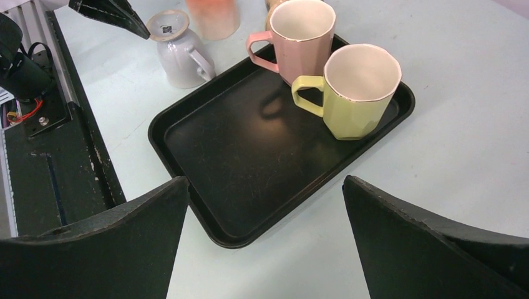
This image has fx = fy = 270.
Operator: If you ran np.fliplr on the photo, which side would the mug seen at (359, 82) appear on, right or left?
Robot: left
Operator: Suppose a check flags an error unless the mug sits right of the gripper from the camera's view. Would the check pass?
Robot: yes
